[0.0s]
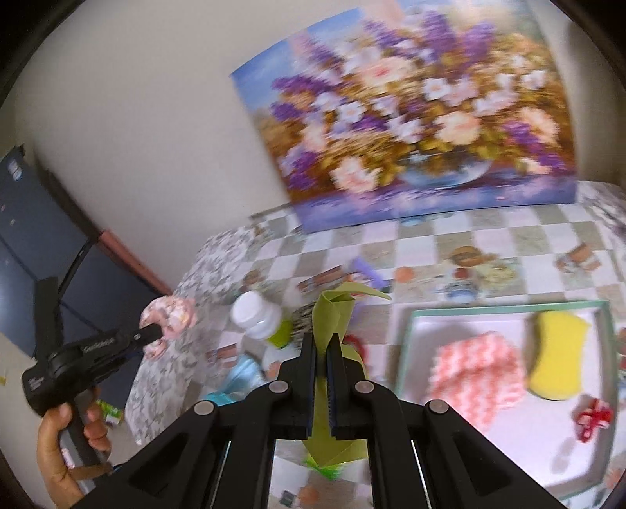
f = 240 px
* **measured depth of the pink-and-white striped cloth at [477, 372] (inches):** 6.8
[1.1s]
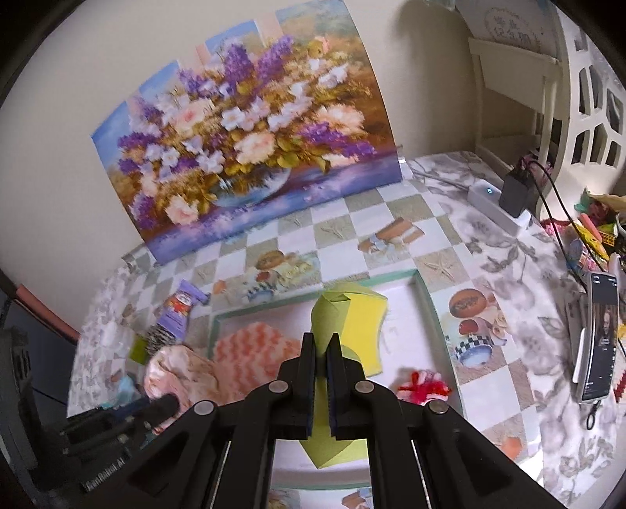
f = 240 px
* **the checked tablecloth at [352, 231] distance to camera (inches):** 14.9
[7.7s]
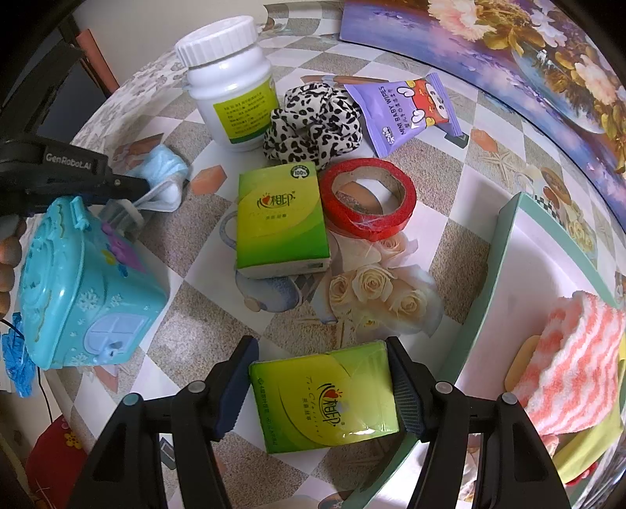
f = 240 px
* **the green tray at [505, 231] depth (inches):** 4.3
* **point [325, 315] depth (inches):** 5.1
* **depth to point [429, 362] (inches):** 4.7
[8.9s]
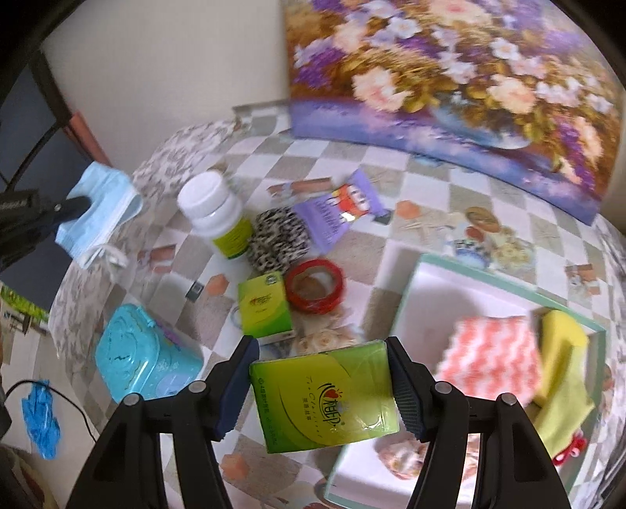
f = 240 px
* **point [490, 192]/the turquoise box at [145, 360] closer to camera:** turquoise box at [145, 360]
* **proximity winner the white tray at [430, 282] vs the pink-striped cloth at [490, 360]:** pink-striped cloth
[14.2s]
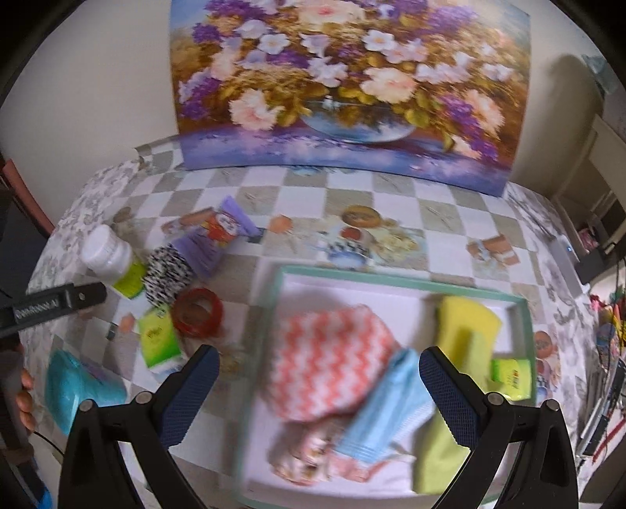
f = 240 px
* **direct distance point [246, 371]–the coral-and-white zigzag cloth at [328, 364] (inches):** 3.8
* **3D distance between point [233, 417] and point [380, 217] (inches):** 11.3
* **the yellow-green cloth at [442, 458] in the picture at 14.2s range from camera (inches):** 5.8
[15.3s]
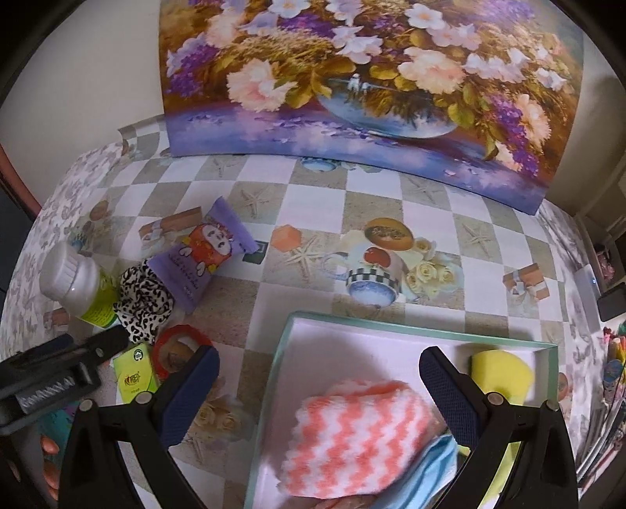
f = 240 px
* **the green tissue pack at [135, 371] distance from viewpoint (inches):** 5.9
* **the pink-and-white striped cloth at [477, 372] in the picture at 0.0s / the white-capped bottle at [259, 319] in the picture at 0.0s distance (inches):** 10.4
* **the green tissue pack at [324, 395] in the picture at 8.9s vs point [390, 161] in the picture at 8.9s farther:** point [390, 161] in the picture at 8.9s
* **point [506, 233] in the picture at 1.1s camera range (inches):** 11.3
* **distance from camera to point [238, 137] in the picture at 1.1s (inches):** 14.1
